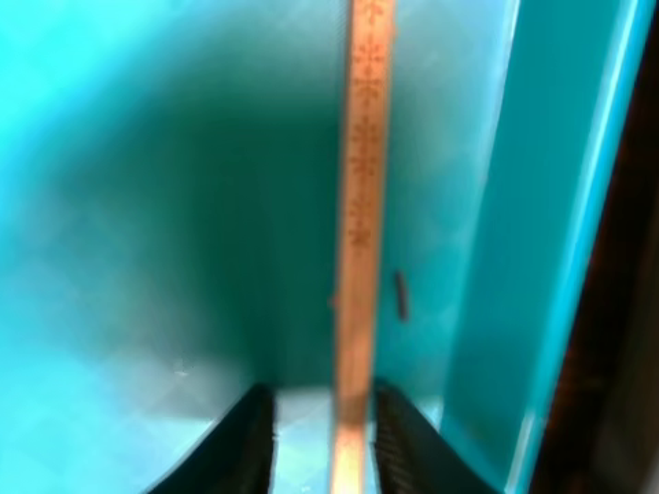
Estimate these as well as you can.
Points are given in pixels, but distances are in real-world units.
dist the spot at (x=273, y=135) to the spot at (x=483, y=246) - 4.5 cm
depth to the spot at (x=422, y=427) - 7.3 cm
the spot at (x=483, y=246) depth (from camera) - 8.7 cm
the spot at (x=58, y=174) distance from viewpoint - 8.2 cm
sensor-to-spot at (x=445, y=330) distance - 9.5 cm
